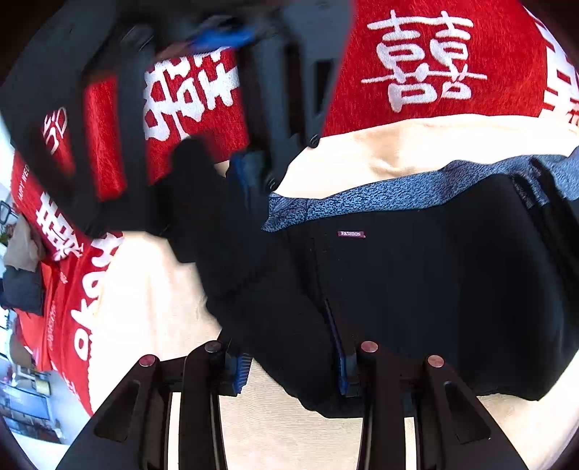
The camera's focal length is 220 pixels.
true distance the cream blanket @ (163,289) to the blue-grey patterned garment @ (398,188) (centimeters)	27.7
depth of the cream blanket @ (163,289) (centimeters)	23.6
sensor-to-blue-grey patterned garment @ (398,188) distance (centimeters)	17.6
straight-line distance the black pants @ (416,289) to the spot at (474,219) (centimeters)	8.4
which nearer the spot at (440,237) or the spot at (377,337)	spot at (377,337)
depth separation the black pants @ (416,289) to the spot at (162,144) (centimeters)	13.9
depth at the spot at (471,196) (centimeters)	14.8
